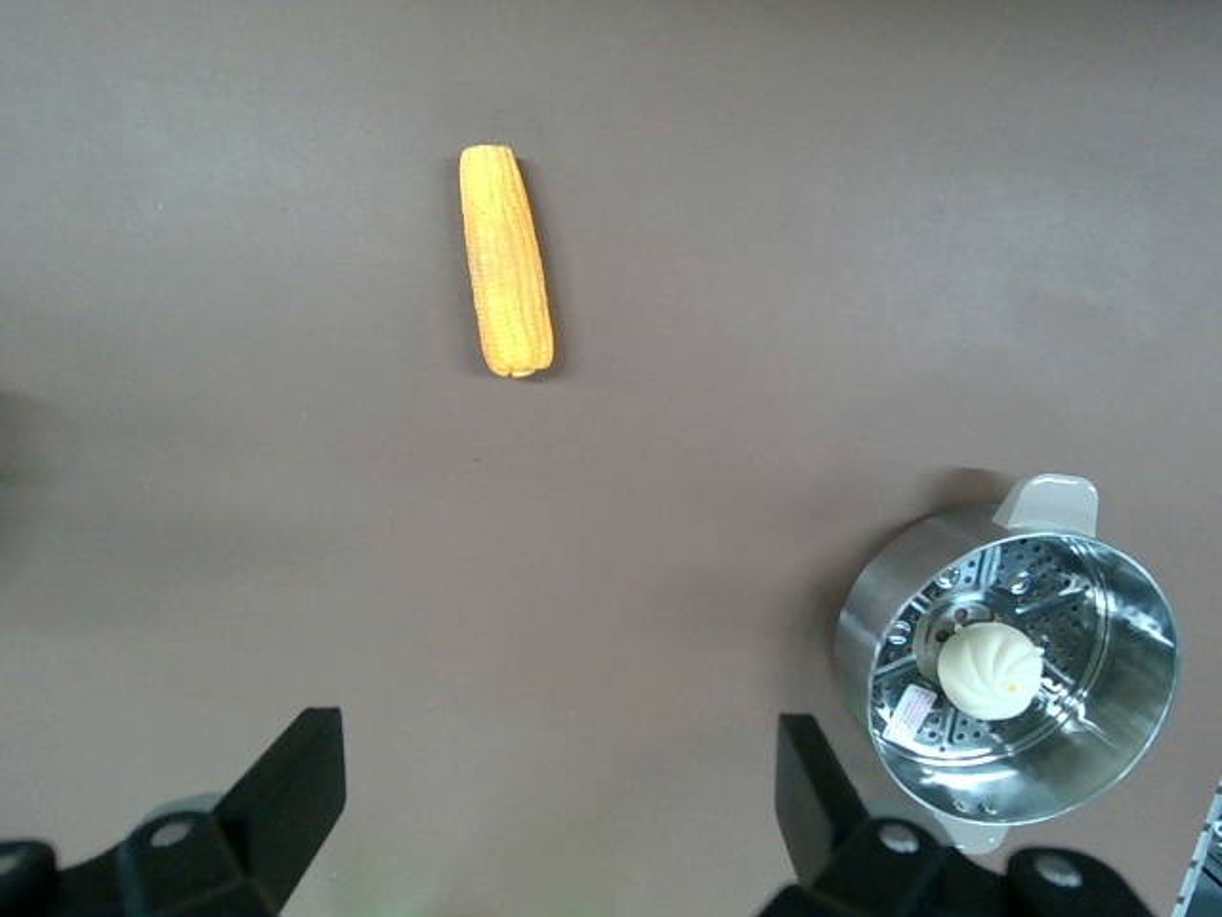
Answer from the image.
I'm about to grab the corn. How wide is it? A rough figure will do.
47 millimetres
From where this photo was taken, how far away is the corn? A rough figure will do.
487 millimetres
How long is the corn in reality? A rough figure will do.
153 millimetres
